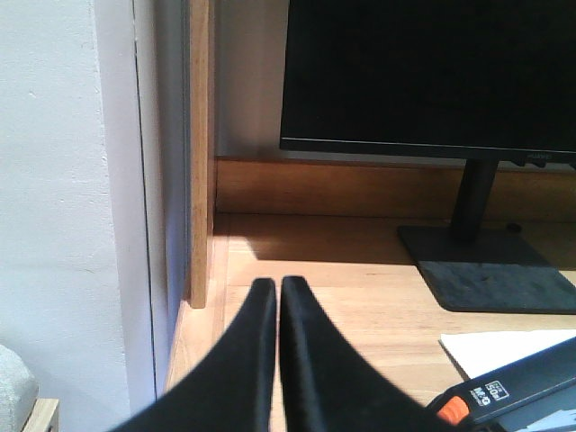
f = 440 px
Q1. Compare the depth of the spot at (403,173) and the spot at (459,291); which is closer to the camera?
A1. spot at (459,291)

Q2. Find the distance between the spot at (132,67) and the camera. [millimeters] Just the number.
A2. 437

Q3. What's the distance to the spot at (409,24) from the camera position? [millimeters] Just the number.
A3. 422

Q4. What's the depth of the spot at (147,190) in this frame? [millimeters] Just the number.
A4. 507

